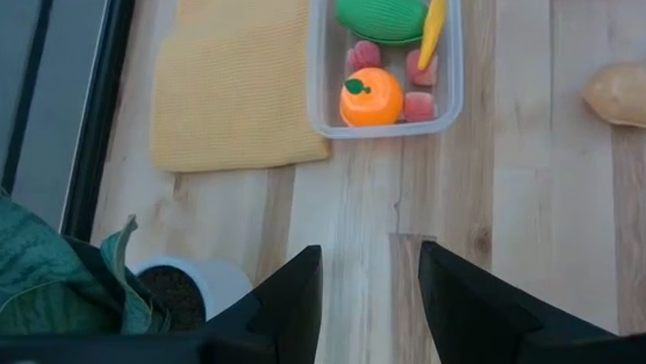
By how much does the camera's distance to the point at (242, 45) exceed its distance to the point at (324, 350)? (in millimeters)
49 mm
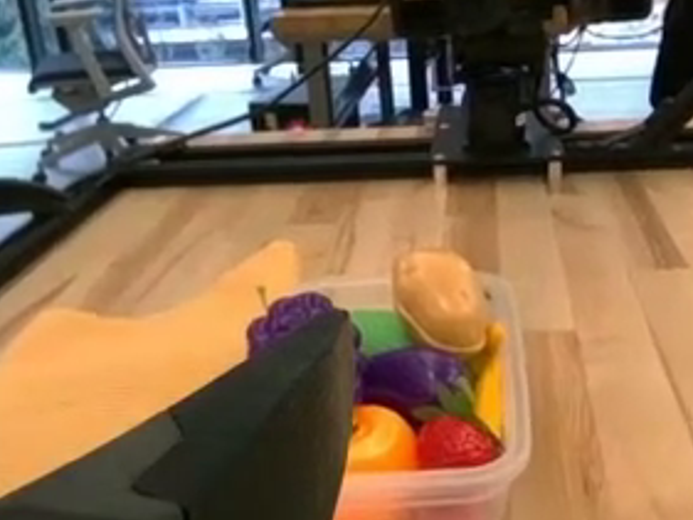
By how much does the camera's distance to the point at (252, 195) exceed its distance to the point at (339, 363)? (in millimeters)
659 mm
